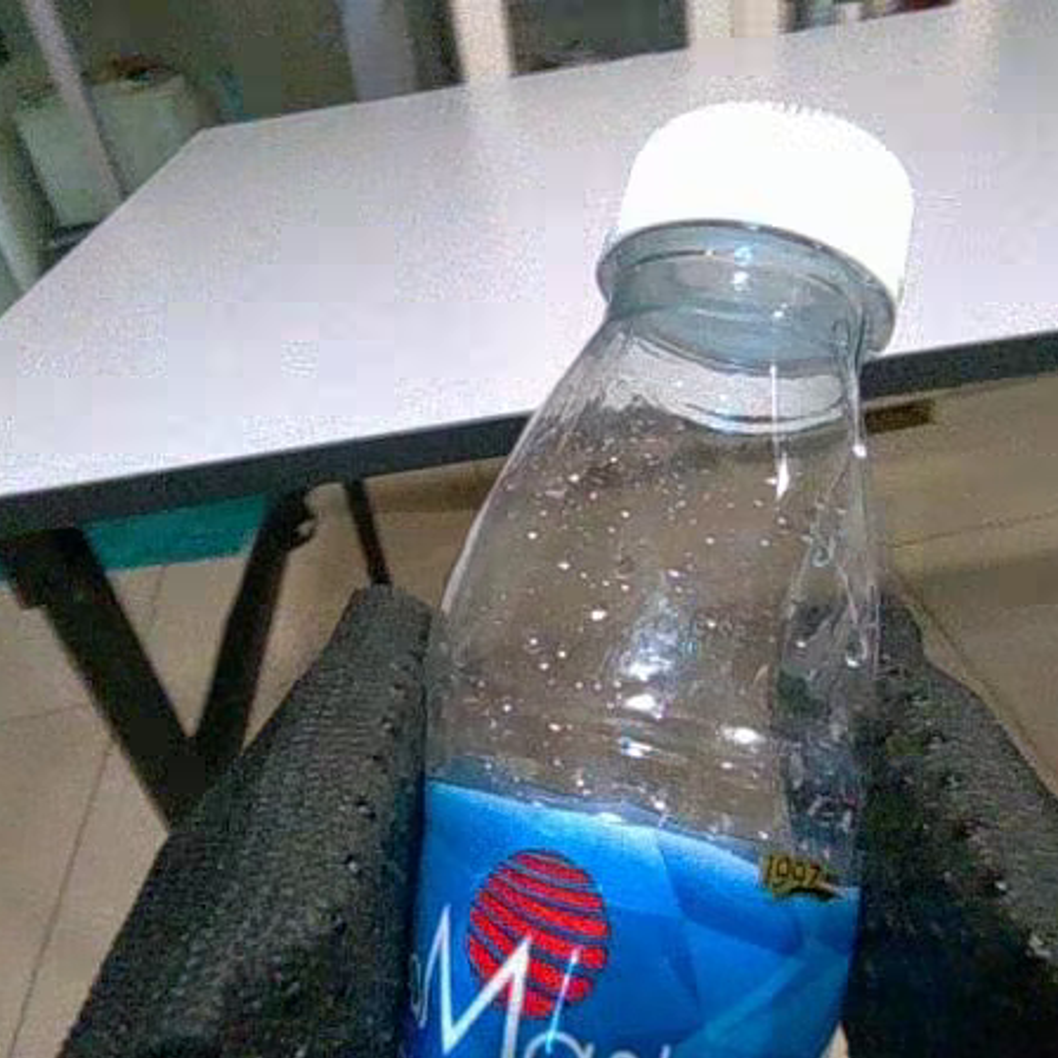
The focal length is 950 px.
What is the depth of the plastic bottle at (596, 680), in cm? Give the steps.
Real size ≈ 3.5 cm
Edges: (434, 669), (872, 700)
Apparent size = √((872 − 434)² + (700 − 669)²) = 439 px
Distance = focal length × real size / apparent size = 950 × 3.5 / 439 = 7.6 cm
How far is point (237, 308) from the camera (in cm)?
46.5
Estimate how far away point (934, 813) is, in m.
0.065
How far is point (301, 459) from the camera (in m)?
0.342
